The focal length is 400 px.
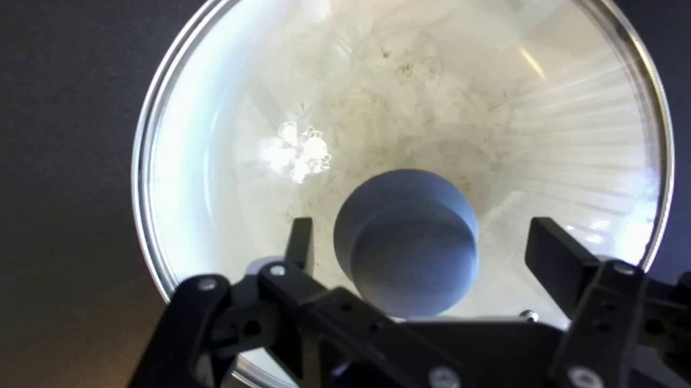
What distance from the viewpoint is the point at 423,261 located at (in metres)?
0.16

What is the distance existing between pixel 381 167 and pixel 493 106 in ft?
0.27

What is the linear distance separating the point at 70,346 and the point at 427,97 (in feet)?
1.14

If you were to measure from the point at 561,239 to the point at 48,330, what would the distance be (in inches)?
15.01

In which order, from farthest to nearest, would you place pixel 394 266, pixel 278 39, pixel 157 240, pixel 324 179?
pixel 324 179
pixel 278 39
pixel 157 240
pixel 394 266

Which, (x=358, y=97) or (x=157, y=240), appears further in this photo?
(x=358, y=97)

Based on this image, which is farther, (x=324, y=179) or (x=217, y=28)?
(x=324, y=179)

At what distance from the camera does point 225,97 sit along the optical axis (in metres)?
0.24

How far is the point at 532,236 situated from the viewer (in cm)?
15.8

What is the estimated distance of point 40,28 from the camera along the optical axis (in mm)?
249

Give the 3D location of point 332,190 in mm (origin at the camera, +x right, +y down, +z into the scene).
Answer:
(-11, -4, 280)

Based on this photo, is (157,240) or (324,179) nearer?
(157,240)

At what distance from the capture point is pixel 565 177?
0.846ft

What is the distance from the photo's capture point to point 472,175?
27.6 cm

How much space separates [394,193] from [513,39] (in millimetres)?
132

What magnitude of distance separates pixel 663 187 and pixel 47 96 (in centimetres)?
36.7

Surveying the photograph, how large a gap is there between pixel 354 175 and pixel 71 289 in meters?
0.24

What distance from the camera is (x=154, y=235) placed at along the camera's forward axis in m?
0.22

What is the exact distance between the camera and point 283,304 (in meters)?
0.10

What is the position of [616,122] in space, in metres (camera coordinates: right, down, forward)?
(0.144, -0.039, 0.213)

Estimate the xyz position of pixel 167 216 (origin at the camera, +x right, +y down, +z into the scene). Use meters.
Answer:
(-0.101, 0.012, 0.222)

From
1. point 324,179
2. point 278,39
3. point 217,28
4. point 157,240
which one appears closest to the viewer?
point 217,28

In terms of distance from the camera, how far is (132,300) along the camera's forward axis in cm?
31.4
